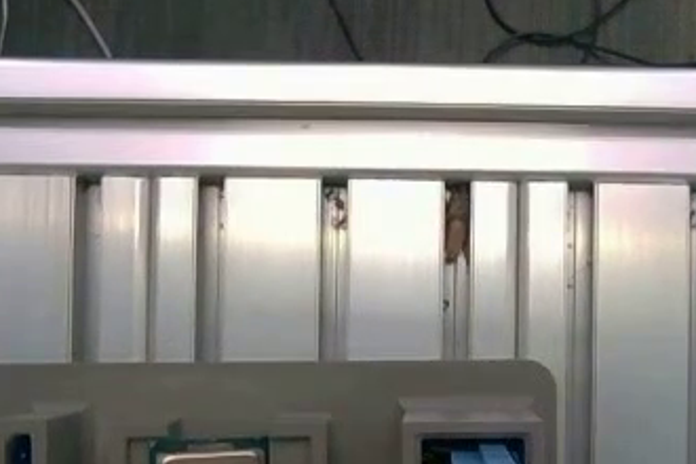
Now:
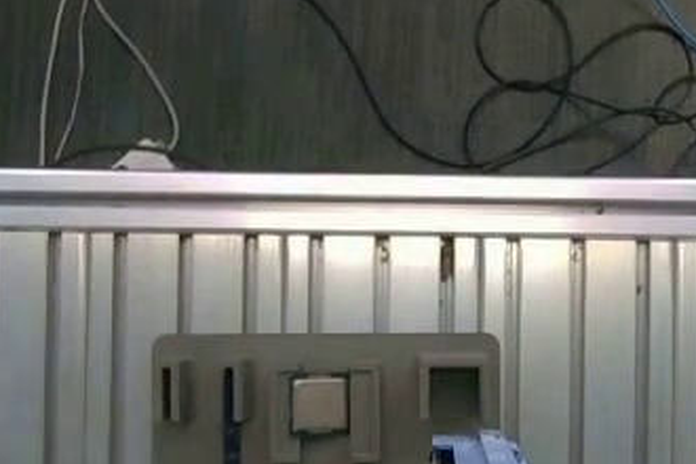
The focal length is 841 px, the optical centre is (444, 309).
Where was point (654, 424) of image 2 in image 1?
out of view
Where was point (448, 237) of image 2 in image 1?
[455, 183]
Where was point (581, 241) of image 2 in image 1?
out of view
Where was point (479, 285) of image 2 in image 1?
[516, 271]
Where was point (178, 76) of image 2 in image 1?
[122, 27]
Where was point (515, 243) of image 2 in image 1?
[582, 193]
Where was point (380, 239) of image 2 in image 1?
[331, 185]
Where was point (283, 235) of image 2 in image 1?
[150, 177]
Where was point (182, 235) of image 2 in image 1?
out of view
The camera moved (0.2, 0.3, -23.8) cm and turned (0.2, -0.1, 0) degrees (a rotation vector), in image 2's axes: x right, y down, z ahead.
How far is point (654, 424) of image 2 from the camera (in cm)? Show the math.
Same point in image 1: out of view, so can't triangulate
Depth by eye ≈ 51.2 cm
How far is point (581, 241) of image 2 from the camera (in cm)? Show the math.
Same point in image 1: out of view, so can't triangulate
Depth by eye ≈ 51.8 cm
